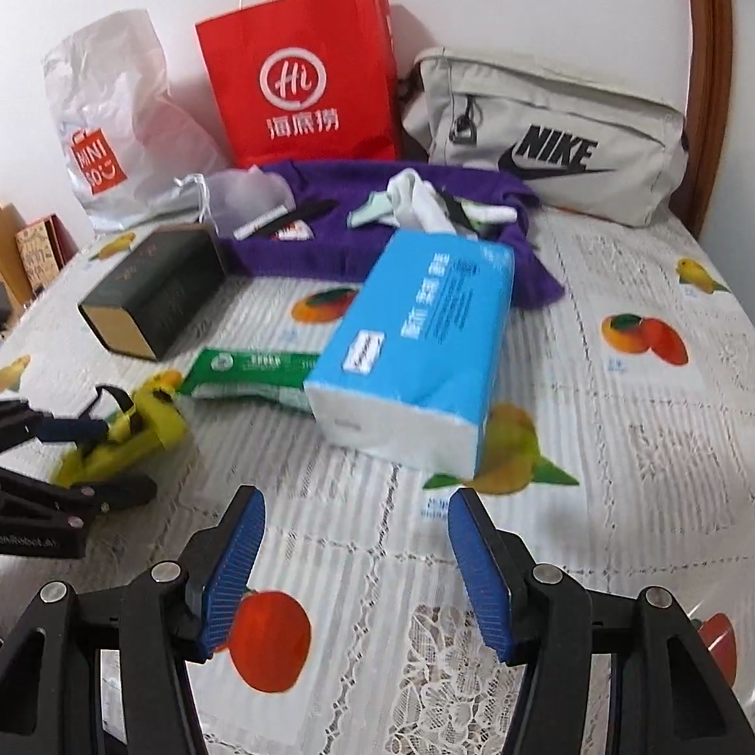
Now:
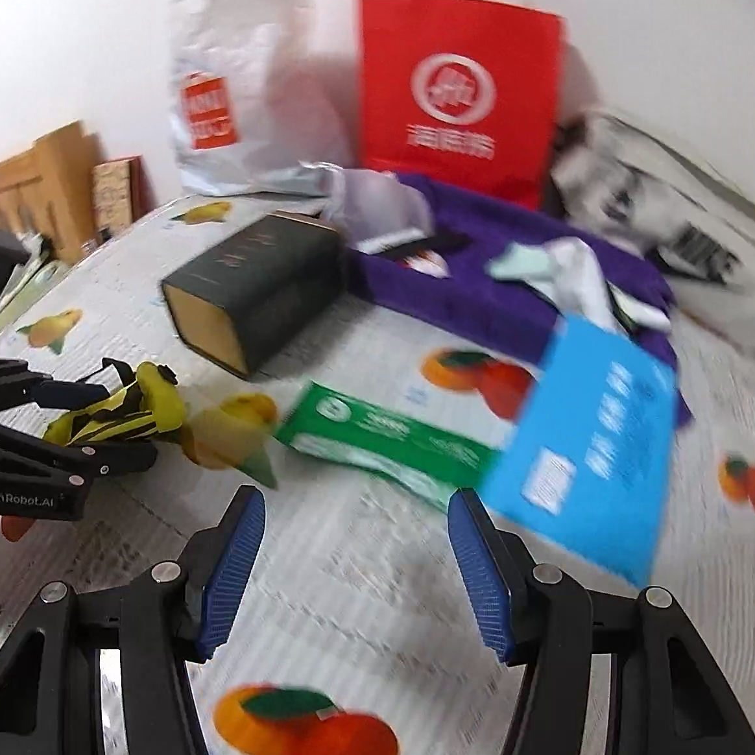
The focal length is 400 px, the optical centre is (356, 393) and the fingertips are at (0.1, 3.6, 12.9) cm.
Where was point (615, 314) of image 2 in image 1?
[459, 221]
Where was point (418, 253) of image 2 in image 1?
[288, 225]
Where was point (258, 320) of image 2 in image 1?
[154, 312]
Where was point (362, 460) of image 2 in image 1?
[245, 391]
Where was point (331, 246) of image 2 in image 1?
[205, 240]
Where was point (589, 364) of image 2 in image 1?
[413, 262]
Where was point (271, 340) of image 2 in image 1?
[169, 326]
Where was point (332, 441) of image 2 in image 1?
[222, 384]
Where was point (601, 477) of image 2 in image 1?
[412, 338]
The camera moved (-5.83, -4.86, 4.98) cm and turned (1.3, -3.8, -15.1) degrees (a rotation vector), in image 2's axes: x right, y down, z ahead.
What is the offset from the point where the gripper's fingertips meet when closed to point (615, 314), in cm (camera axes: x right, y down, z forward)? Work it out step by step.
In image 1: (459, 221)
Lens distortion: too large to triangulate
Estimated depth ≈ 25.9 cm
Right of the camera ≈ 20.0 cm
Down from the camera ≈ -6.1 cm
From the fingertips = (right, down, depth) - fingertips = (20.0, -6.1, 25.9) - (0.1, 3.6, 12.9) = (19.9, -9.7, 13.0) cm
Between the fingers? no
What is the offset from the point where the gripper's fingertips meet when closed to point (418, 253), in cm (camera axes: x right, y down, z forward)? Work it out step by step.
In image 1: (288, 225)
Lens distortion: too large to triangulate
Estimated depth ≈ 33.7 cm
Right of the camera ≈ 5.5 cm
Down from the camera ≈ -12.4 cm
From the fingertips = (right, down, depth) - fingertips = (5.5, -12.4, 33.7) - (0.1, 3.6, 12.9) = (5.4, -16.0, 20.8) cm
Between the fingers? no
